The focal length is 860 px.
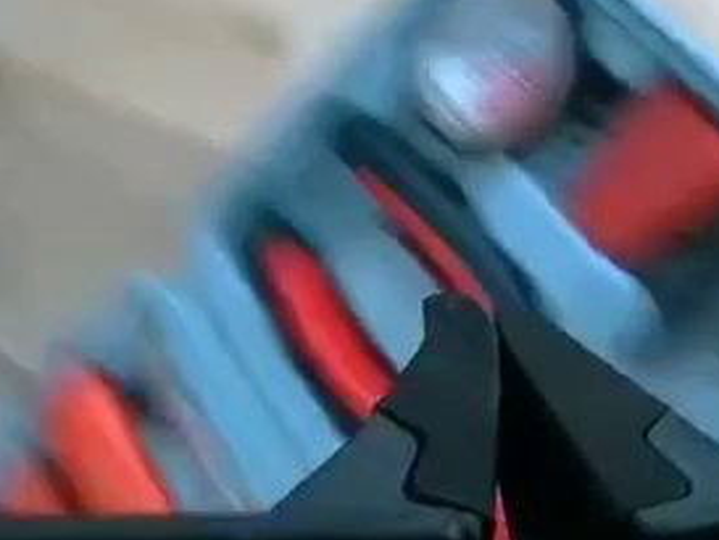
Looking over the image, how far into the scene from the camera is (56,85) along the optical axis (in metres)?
0.30

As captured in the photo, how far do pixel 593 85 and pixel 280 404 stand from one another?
0.348ft

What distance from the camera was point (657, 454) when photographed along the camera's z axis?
66mm

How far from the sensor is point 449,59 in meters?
0.20

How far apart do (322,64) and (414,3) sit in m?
0.04

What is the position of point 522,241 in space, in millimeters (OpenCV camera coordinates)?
(37, -7, 190)

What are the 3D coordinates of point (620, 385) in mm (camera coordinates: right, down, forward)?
(24, 11, 79)

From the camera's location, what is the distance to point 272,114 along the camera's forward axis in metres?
0.25

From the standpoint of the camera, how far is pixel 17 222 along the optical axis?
299 millimetres

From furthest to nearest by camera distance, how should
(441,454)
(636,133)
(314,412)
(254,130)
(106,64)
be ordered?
(106,64) > (254,130) > (314,412) > (636,133) > (441,454)

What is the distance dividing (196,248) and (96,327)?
2.22 inches

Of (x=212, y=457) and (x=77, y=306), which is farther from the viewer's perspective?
(x=77, y=306)

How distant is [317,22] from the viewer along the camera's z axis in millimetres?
247

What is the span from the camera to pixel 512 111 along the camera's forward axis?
0.19 m

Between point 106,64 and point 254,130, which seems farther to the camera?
point 106,64

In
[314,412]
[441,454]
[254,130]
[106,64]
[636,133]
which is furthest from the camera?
[106,64]

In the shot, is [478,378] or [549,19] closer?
[478,378]

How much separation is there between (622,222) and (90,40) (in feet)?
0.65

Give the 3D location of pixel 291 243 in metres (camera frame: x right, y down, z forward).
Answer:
(-0.017, -0.007, 0.225)

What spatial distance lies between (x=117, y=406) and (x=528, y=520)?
0.18m

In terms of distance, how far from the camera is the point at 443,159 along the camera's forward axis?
203 millimetres

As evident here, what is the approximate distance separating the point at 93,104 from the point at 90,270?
5.6 centimetres

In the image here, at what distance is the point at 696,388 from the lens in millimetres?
175
